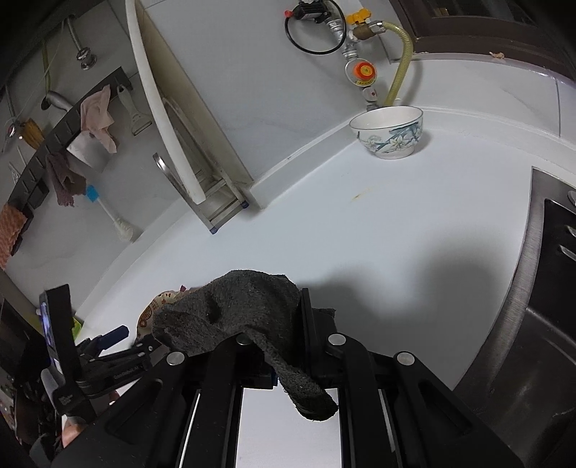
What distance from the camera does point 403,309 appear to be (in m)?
0.144

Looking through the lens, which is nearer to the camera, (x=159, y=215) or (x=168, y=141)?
(x=168, y=141)

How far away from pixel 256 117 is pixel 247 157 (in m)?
0.064

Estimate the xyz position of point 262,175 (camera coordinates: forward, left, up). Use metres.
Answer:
(0.333, 0.041, 0.110)

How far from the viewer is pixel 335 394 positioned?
0.111m

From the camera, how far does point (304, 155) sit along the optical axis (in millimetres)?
344

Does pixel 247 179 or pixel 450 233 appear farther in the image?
pixel 247 179

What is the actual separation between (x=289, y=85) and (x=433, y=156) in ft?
0.812

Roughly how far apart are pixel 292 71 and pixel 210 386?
39.7 centimetres

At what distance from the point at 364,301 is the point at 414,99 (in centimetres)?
38.4

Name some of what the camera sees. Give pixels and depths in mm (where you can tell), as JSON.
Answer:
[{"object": "floral bowl", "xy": [389, 135], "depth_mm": 240}, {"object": "dark grey rag", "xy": [245, 306]}]

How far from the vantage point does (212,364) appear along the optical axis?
63mm

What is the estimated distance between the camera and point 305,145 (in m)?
0.349

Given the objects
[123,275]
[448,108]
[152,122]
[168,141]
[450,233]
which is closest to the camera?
[450,233]

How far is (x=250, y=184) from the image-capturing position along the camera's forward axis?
33.1 cm

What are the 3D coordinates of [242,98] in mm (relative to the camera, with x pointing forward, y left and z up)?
(266, 69, 214)

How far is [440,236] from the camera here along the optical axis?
167 mm

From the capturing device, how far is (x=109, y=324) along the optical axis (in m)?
0.335
